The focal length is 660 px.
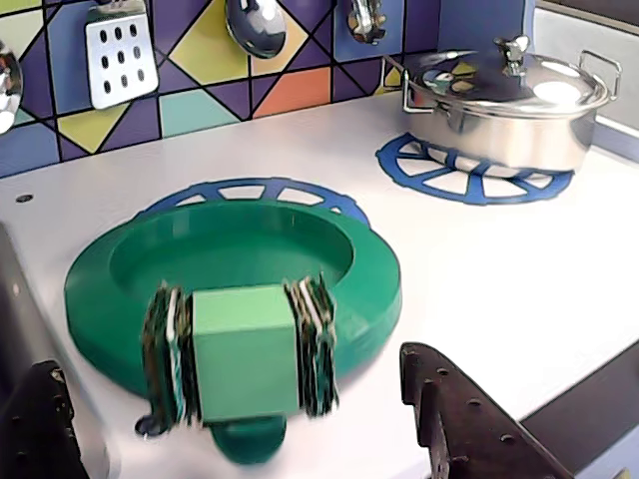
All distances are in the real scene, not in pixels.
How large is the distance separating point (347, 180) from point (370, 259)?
4.76 inches

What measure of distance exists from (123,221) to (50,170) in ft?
0.297

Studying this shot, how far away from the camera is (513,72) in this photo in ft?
1.120

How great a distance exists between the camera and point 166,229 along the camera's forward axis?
0.858 feet

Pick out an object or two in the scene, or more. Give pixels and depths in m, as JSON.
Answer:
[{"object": "lid", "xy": [486, 86], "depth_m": 0.335}, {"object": "counter", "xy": [479, 279], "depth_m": 0.255}]

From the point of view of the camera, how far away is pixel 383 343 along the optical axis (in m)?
0.206

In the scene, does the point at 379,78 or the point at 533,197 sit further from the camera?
the point at 379,78

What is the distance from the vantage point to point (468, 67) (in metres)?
0.358

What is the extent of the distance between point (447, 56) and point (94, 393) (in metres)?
0.277

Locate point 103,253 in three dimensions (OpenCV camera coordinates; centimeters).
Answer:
(-8.6, 0.6, 23.1)

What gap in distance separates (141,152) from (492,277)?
0.226m

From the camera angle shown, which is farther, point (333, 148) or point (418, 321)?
point (333, 148)

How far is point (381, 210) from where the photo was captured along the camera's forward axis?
0.310 meters

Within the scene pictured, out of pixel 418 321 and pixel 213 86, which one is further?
pixel 213 86

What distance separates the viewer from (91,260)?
228 millimetres

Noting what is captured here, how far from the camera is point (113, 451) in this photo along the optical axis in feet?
0.567

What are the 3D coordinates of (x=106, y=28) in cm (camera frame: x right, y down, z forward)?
(-12.7, -11.2, 34.2)

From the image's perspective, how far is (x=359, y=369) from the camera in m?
0.200
